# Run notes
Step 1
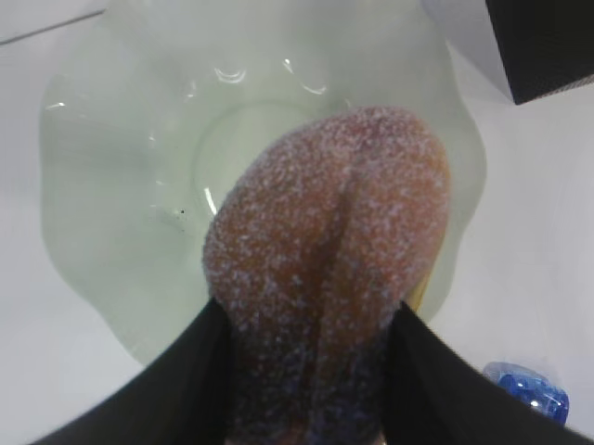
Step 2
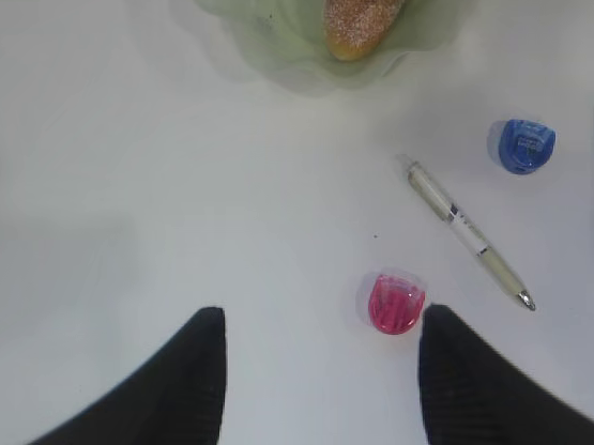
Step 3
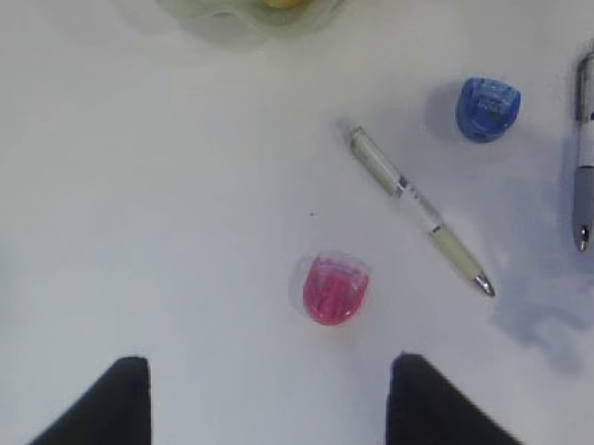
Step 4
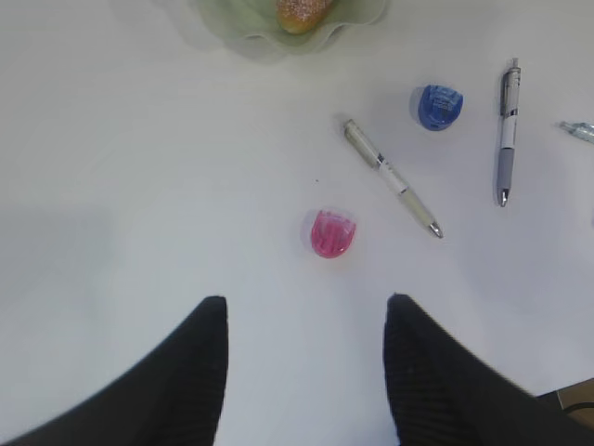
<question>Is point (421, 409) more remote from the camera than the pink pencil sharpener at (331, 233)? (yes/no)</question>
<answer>No.</answer>
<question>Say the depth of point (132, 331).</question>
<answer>15.8in.</answer>
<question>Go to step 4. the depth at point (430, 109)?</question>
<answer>16.9in.</answer>
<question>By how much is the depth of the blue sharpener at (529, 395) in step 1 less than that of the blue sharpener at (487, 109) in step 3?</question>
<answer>6.9in.</answer>
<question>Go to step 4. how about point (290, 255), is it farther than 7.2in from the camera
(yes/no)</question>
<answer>Yes.</answer>
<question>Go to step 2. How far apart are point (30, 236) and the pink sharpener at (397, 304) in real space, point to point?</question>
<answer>11.3in.</answer>
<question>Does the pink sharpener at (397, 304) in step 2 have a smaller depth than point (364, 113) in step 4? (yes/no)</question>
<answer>Yes.</answer>
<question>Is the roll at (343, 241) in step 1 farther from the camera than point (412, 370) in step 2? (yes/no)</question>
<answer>No.</answer>
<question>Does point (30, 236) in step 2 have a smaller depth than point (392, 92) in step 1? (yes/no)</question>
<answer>No.</answer>
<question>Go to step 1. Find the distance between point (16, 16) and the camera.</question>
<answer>11.1in.</answer>
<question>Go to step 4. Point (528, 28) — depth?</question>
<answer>18.3in.</answer>
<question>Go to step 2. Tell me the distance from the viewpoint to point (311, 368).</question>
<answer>15.3in.</answer>
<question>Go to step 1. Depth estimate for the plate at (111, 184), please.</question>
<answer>9.8in.</answer>
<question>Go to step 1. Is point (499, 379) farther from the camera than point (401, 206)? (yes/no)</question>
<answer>Yes.</answer>
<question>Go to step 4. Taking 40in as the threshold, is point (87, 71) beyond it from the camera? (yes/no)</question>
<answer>No.</answer>
